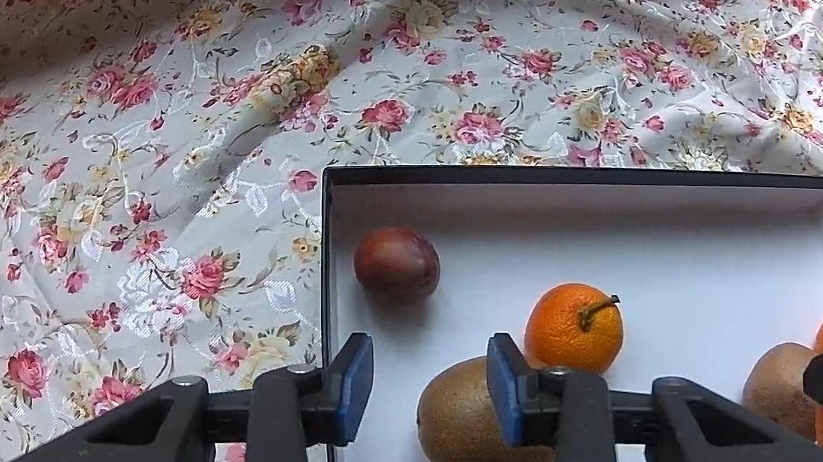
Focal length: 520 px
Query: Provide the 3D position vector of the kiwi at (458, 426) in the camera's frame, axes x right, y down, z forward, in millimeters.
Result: (8, 71, 173)
